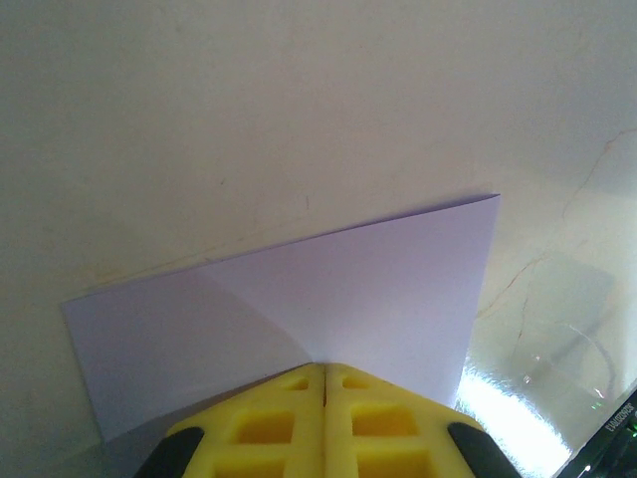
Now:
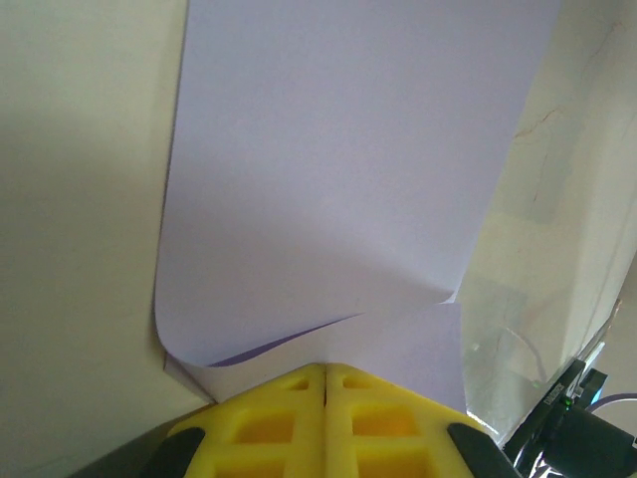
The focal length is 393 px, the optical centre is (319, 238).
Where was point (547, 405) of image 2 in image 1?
[610, 432]
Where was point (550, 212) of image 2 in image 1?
[551, 325]
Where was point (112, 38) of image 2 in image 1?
out of view
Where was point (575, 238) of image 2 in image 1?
[607, 309]
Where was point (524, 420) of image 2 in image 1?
[575, 451]
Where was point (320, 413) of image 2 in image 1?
on the gripper
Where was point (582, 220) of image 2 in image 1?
[615, 292]
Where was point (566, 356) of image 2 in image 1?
[633, 379]
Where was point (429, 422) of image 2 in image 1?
on the gripper
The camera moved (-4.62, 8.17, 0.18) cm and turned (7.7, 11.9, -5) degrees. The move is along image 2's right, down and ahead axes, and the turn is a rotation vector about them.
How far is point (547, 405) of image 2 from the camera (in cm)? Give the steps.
In image 1: (610, 432)
Lens distortion: small
With the camera's turn undone = (610, 432) rotated by (-7.7, -11.9, 5) degrees = (497, 495)
Parallax in y = 495 − 405 = 90 px
Pixels from centre = 495 − 238 = 257 px
Depth = (focal length × move down − pixels from centre × move ahead) ÷ parallax = (393 × 8.17 − 257 × 0.18) ÷ 90 = (3210.81 − 46.26) ÷ 90 = 3164.55 ÷ 90 = 35.2 cm
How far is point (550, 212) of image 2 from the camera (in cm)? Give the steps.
In image 1: (551, 325)
Lens distortion: small
With the camera's turn undone = (551, 325) rotated by (-7.7, -11.9, 5) degrees = (449, 387)
Parallax in y = 387 − 212 = 175 px
Pixels from centre = 387 − 238 = 149 px
Depth = (focal length × move down − pixels from centre × move ahead) ÷ parallax = (393 × 8.17 − 149 × 0.18) ÷ 175 = (3210.81 − 26.82) ÷ 175 = 3183.99 ÷ 175 = 18.2 cm
